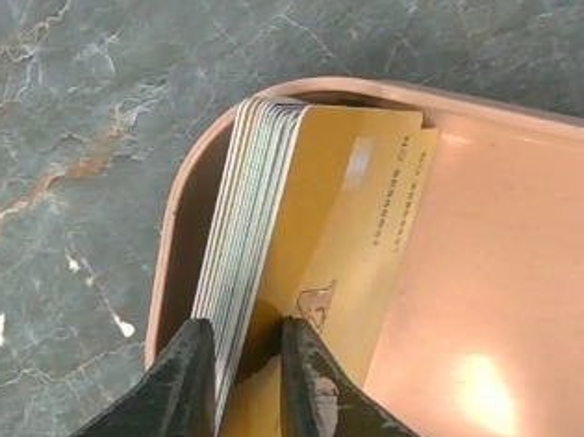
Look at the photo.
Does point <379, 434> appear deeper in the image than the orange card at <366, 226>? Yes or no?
no
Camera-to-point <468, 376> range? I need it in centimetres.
roughly 20 centimeters
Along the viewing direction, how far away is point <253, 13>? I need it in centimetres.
roughly 20 centimeters
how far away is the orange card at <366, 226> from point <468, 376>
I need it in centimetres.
roughly 5 centimeters
